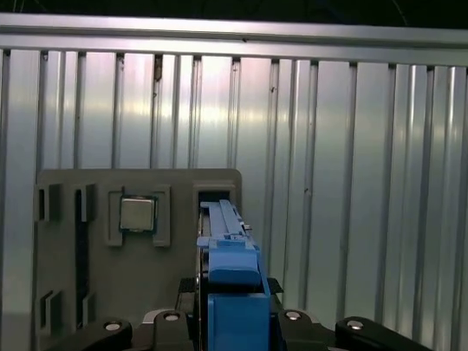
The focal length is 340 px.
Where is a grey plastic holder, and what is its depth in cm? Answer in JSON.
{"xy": [98, 268], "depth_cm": 34.7}
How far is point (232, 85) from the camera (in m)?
0.354
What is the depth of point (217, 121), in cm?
35.2
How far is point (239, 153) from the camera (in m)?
0.352
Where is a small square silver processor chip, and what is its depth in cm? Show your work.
Position in the image: (137, 210)
Edges: (120, 214), (154, 215)
Size in pixels = sqrt((154 - 120)^2 + (215 - 214)^2) = 34 px
Actual size ≈ 3.3 cm
Distance from the camera = focal length * actual size / size in pixels = 340 * 3.3 / 34 = 33.0 cm
